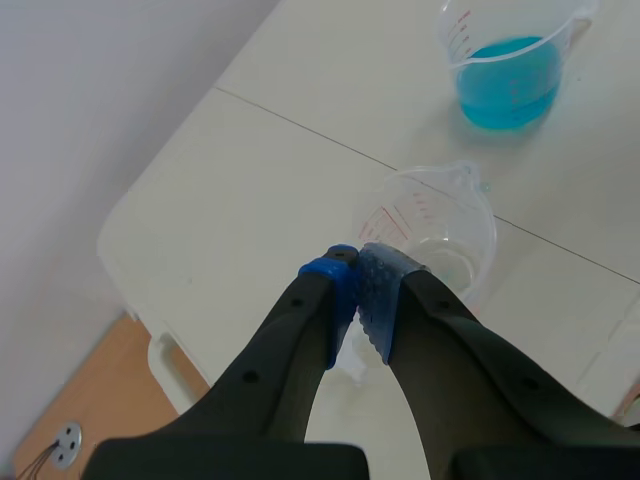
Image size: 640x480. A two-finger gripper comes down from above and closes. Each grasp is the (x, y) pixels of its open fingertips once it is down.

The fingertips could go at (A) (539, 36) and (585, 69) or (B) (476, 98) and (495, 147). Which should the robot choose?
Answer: A

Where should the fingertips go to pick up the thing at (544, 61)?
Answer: [[442, 85], [576, 56]]

